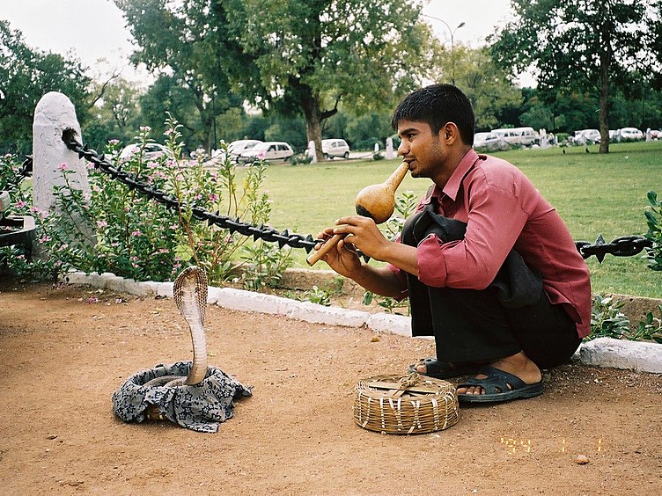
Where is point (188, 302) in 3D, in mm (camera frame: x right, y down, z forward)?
(-557, 212, 3111)

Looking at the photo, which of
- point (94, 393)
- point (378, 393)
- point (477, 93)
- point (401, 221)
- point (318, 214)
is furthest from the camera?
point (477, 93)

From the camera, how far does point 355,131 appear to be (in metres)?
64.1

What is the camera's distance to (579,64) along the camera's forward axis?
32013 millimetres

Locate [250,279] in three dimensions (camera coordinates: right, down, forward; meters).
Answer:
(-0.64, 0.25, 6.31)

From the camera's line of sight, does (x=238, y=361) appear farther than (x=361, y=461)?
Yes

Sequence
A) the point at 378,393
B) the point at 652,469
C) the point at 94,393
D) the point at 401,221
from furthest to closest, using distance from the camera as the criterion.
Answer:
1. the point at 401,221
2. the point at 94,393
3. the point at 378,393
4. the point at 652,469

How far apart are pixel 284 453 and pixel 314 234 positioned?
637 centimetres

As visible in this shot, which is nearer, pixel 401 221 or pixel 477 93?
pixel 401 221

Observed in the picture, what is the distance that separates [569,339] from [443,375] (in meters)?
0.60

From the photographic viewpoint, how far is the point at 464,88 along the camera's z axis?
5585 centimetres

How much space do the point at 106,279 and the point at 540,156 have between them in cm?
2553

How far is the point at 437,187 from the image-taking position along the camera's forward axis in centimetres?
344

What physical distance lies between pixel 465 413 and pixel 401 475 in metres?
0.71

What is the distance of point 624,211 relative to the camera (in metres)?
9.91

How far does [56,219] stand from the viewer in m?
6.59

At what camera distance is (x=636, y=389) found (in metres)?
3.48

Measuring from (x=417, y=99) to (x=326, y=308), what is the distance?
200 centimetres

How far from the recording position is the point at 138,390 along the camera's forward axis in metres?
3.34

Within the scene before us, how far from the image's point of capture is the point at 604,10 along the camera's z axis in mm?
30312

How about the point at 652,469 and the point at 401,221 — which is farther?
the point at 401,221

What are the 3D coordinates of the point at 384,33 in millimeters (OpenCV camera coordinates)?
(2520, -10142, 37605)

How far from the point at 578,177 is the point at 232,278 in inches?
472
